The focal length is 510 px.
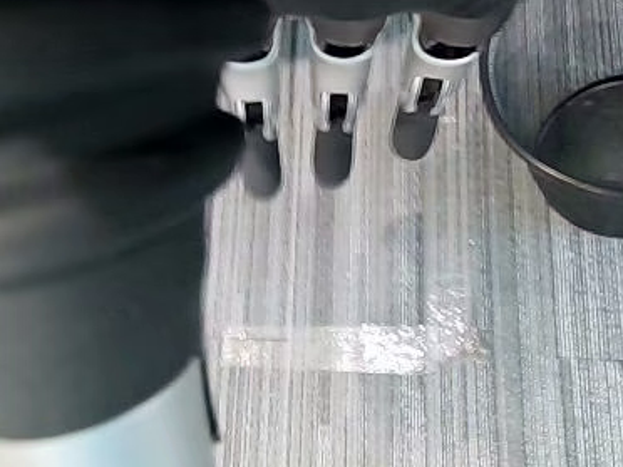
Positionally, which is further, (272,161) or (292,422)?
(292,422)

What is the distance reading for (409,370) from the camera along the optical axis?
2.094 ft

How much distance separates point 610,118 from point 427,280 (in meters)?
0.267

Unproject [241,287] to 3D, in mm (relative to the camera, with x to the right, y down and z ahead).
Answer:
(-106, 80, 771)

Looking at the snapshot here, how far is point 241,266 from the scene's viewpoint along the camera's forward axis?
774 mm

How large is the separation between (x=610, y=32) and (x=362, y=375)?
50.1cm

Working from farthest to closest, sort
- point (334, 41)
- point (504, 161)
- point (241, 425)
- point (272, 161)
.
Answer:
point (241, 425) → point (504, 161) → point (272, 161) → point (334, 41)

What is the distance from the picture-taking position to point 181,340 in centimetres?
6.9

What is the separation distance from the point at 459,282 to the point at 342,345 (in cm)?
17.6

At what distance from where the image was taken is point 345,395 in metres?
0.674

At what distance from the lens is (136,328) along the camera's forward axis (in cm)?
6.3

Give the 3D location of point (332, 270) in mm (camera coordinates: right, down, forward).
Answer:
(28, 50, 698)

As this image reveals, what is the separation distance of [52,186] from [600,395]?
0.611 m

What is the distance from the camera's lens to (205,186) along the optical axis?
65mm

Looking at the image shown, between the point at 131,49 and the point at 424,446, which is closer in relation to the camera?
the point at 131,49

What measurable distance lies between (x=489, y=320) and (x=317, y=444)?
0.916 ft

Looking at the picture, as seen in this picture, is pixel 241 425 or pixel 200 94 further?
pixel 241 425

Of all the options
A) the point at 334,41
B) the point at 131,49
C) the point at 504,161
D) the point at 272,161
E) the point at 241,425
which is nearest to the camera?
the point at 131,49

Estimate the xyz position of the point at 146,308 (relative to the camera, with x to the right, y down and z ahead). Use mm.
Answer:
(-20, 9, 63)

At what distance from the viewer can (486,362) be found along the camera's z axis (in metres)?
0.596

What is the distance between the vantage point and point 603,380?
21.30 inches

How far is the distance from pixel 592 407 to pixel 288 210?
0.435 meters

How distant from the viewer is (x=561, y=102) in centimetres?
53.8
